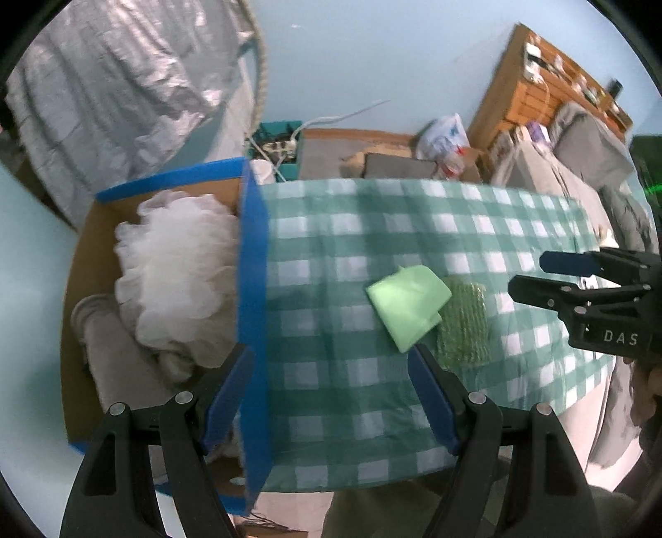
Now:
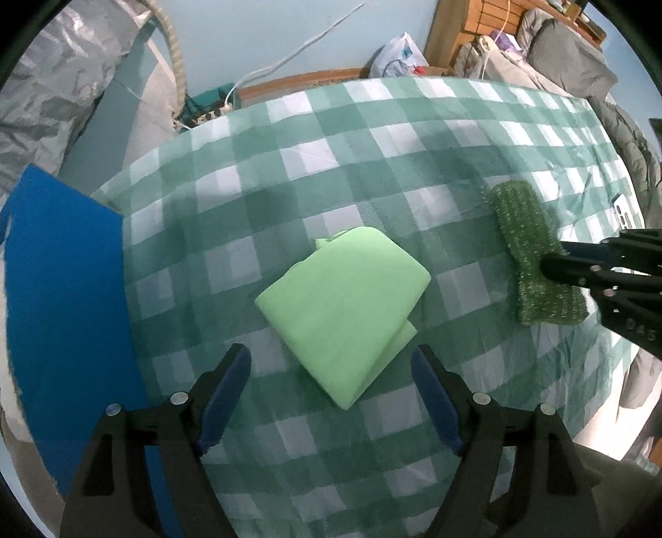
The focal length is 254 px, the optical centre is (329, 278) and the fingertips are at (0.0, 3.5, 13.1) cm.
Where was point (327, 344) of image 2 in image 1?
[401, 316]
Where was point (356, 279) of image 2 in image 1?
[417, 288]
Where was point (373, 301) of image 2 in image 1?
[424, 300]
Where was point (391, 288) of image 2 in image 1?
[433, 296]
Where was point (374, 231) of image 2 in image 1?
[427, 268]
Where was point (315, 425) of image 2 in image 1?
[380, 365]
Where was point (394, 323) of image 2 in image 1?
[432, 312]
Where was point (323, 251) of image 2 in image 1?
[403, 272]
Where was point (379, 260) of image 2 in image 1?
[429, 282]
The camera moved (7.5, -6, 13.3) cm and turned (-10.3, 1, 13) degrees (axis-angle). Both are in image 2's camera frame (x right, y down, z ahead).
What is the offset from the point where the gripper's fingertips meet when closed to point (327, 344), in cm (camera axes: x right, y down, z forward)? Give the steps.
Same point in image 1: (401, 316)
Lens distortion: small
Without the rotation = (401, 316) rotated by (10.3, -1, -13) degrees = (397, 254)
Parallax in y = 254 - 344 = -90 px
Pixels from centre = 254 - 278 = -24 px
Depth = (focal length · move down - pixels from centre · move ahead) / parallax = (254 · (-6) - (-24) · 13.3) / (-90) = (-1524 - (-319.2)) / (-90) = -1204.8 / (-90) = 13.4 cm
Right of the camera = (x - centre x) · depth / focal length = (327 - 329) · 13.4 / 254 = -0.1 cm
Down from the camera = (y - centre y) · depth / focal length = (344 - 278) · 13.4 / 254 = 3.5 cm
Offset = (right, down, depth) - fingertips = (-0.1, 3.5, 13.4) - (0.0, 3.5, 13.1) = (-0.1, 0.0, 0.3) cm
Would closing now pinch that exact spot? yes
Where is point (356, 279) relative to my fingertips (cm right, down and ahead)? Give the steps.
Same point in image 1: (417, 288)
Lens distortion: small
Without the rotation = (417, 288) rotated by (10.3, -1, -13) degrees = (408, 223)
Parallax in y = 223 - 279 = -56 px
Pixels from centre = 223 - 278 = -55 px
Depth = (focal length · move down - pixels from centre · move ahead) / parallax = (254 · (-6) - (-55) · 13.3) / (-56) = (-1524 - (-731.5)) / (-56) = -792.5 / (-56) = 14.2 cm
Right of the camera = (x - centre x) · depth / focal length = (356 - 329) · 14.2 / 254 = 1.5 cm
Down from the camera = (y - centre y) · depth / focal length = (279 - 278) · 14.2 / 254 = 0.1 cm
Offset = (right, down, depth) - fingertips = (1.5, 0.1, 14.2) - (0.0, 3.5, 13.1) = (1.5, -3.4, 1.1) cm
Would closing now pinch that exact spot? no
